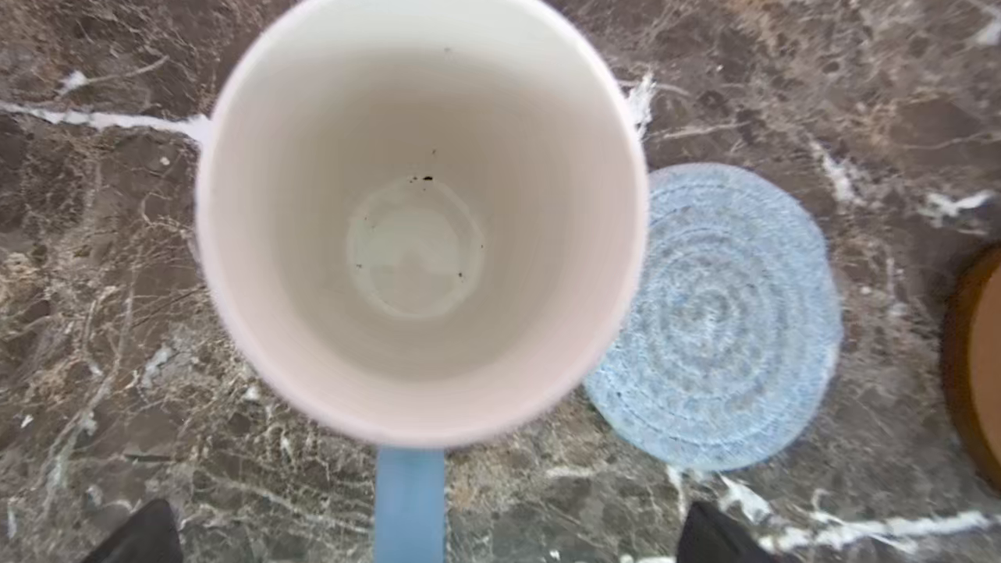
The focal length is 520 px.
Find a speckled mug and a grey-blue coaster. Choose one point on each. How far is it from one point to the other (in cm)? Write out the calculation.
Speckled mug: at (420, 198), depth ≈ 20.1 cm
Grey-blue coaster: at (706, 383), depth ≈ 19.6 cm
Gap across the image ≈ 12.5 cm
Depth gap = 20.1 − 19.6 = 0.5 cm
Total distance = √(gap across the image² + depth gap²) = √(12.5² + 0.5²) = 12.5 cm
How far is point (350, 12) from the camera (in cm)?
10.1
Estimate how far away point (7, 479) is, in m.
0.191
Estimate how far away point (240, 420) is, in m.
0.196
